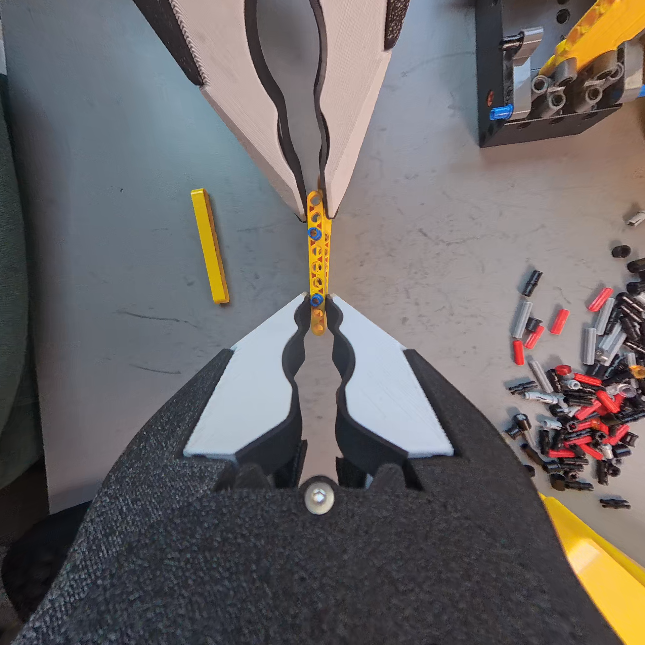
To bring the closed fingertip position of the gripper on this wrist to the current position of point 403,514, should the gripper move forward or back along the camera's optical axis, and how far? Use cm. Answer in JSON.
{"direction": "back", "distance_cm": 10.3}

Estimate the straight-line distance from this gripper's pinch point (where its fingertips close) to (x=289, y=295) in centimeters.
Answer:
3.5

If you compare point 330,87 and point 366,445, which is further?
point 330,87

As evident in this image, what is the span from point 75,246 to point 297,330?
181 mm

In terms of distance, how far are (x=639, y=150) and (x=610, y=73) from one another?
0.068 meters

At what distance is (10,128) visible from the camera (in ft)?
0.564

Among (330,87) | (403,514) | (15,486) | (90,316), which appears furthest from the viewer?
(15,486)

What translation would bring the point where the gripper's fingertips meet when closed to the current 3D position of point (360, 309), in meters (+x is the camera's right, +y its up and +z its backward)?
(0.025, -0.006, -0.026)

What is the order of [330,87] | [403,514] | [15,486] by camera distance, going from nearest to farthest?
[403,514] < [330,87] < [15,486]

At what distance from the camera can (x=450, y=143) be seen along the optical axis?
6.39 inches

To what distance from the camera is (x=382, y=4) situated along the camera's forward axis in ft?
0.257

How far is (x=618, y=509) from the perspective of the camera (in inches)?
7.43

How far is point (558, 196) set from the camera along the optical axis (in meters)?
0.163

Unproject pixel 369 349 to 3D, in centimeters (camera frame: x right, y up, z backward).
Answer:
(1.6, -1.0, -9.5)

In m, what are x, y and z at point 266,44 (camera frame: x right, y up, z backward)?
(-0.033, 0.164, -0.159)

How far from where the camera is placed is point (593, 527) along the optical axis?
0.627 ft

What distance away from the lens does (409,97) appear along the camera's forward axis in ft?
0.525

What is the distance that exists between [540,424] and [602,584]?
13.0 centimetres

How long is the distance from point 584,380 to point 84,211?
342 mm

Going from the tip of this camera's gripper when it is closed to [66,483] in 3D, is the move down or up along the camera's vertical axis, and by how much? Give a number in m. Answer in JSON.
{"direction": "down", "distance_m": 0.137}

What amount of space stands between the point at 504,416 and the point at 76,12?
367 mm

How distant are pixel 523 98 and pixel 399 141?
0.197 feet

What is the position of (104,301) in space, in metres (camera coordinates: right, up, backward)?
(-0.149, 0.014, -0.185)

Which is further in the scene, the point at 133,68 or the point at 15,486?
the point at 15,486

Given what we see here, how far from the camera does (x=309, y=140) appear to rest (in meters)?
0.166

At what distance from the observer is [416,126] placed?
162mm
